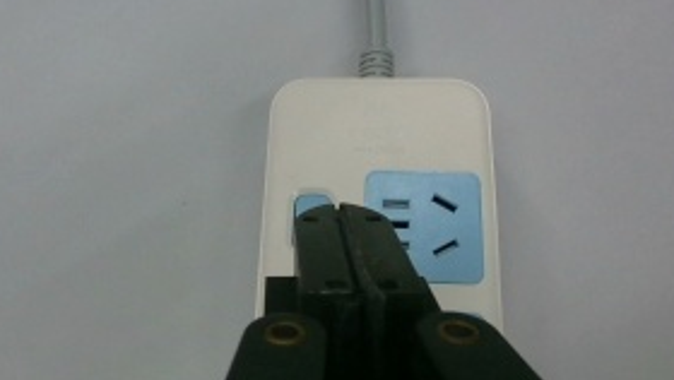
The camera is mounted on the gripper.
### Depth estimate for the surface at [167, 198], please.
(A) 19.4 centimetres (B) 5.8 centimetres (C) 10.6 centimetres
A

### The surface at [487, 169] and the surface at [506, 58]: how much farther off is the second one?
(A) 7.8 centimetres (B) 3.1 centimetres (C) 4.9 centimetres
C

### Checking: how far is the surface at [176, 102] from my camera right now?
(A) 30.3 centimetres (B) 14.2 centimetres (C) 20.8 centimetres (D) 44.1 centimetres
C

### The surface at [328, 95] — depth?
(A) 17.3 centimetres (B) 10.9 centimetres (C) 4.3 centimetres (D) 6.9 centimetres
A

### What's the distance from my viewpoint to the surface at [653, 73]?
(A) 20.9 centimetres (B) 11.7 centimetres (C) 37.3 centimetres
A

